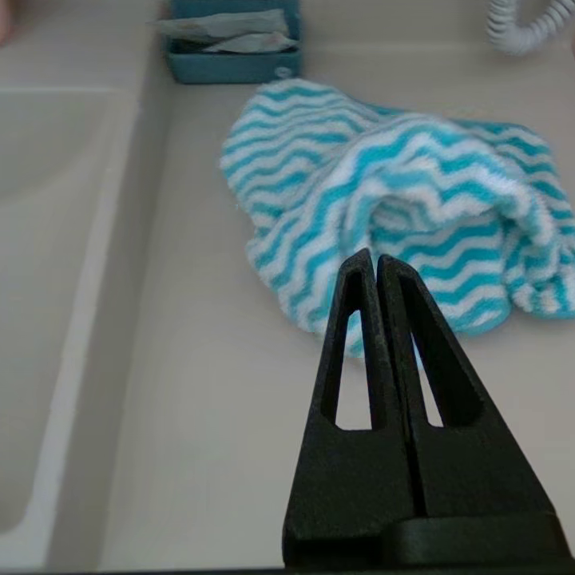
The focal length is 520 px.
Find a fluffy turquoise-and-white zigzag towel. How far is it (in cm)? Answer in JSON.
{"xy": [416, 186], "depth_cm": 27.9}
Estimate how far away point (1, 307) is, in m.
0.408
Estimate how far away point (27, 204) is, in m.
0.437
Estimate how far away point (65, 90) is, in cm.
36.8
